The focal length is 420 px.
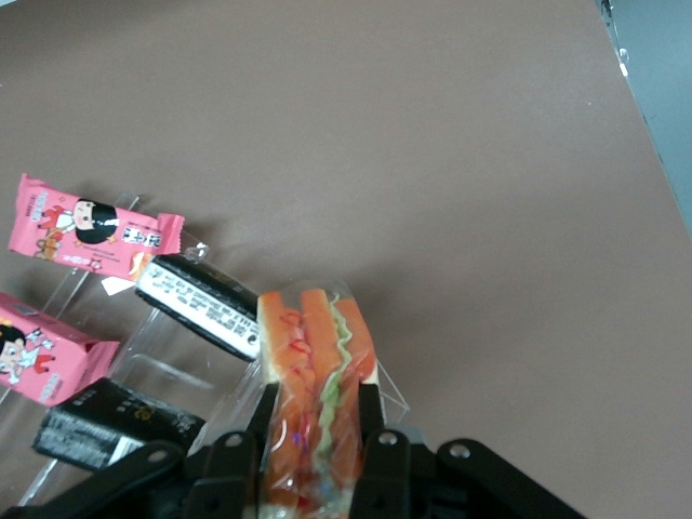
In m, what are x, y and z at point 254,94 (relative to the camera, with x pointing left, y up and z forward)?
(0.083, 0.144, 0.361)

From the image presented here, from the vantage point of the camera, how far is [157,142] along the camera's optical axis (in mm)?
354

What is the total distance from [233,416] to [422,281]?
0.20 metres

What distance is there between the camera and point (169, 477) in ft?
0.33

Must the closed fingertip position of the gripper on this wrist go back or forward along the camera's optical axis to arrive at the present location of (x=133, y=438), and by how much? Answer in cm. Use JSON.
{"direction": "forward", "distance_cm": 6.3}

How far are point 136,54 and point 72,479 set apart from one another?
365mm

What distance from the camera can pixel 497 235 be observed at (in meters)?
0.38

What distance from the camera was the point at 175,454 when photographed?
0.10 meters

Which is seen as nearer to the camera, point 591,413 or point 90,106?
point 90,106

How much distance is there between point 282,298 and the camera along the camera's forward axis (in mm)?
189

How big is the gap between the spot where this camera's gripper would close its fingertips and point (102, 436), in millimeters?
140

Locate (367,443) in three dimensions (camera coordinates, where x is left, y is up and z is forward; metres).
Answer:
(-0.004, -0.048, 0.108)

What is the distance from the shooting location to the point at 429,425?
376 mm

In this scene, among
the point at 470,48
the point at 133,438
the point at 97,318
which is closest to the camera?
the point at 133,438

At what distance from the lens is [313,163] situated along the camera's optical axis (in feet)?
1.20

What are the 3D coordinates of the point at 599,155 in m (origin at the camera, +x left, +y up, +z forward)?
(-0.234, 0.099, 0.388)

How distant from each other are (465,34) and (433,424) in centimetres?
35.6

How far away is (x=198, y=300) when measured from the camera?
22.0 cm

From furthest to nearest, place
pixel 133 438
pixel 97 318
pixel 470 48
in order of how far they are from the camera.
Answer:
1. pixel 470 48
2. pixel 97 318
3. pixel 133 438

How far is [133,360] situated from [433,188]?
0.30 m

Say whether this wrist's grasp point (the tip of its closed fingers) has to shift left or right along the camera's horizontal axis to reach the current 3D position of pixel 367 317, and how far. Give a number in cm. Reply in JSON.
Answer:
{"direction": "right", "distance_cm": 2.4}

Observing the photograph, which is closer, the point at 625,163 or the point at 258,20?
the point at 258,20

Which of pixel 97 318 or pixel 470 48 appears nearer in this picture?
pixel 97 318

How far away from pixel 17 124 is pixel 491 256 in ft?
1.38

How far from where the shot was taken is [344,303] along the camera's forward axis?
7.12 inches

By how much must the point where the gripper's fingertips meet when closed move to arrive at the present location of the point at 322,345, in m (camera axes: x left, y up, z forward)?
(0.001, 0.021, 0.003)

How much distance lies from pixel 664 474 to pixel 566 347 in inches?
6.25
